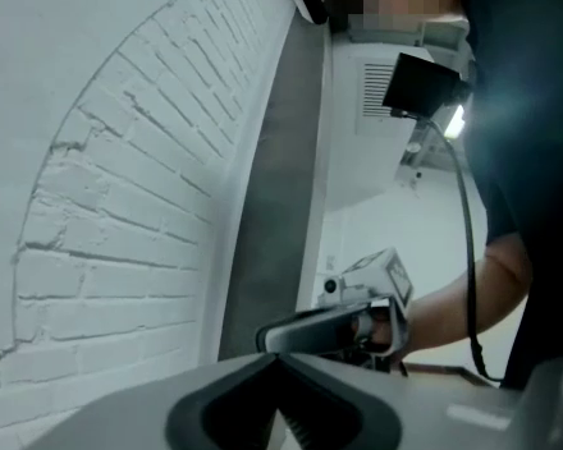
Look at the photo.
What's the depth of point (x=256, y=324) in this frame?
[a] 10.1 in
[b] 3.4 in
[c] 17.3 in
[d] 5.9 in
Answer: [c]
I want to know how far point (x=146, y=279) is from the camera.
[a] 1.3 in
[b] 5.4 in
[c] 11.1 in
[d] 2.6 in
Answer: [c]
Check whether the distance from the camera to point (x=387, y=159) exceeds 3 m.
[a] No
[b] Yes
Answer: [a]
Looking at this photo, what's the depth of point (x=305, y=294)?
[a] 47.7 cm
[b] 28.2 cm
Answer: [a]
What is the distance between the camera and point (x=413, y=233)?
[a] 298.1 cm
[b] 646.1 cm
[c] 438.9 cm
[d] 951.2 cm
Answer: [a]
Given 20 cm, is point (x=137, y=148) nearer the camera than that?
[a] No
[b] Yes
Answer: [a]
